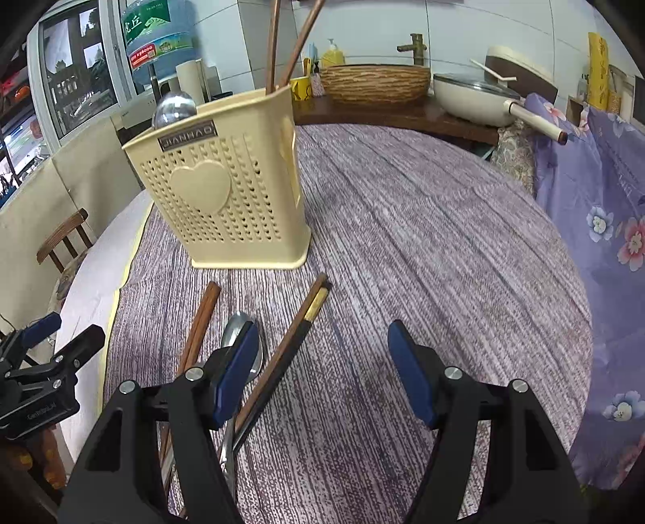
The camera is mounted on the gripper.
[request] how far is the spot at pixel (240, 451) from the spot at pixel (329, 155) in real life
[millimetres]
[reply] 423 mm.
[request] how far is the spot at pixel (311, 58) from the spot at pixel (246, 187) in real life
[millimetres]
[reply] 1090 mm.
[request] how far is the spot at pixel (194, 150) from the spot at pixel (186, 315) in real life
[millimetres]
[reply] 149 mm.
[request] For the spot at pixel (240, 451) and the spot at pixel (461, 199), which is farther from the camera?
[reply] The spot at pixel (461, 199).
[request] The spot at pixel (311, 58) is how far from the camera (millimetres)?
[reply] 841 mm.
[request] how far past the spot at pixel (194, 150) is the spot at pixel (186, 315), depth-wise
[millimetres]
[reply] 62 mm.
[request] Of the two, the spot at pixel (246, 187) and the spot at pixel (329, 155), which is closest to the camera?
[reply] The spot at pixel (246, 187).
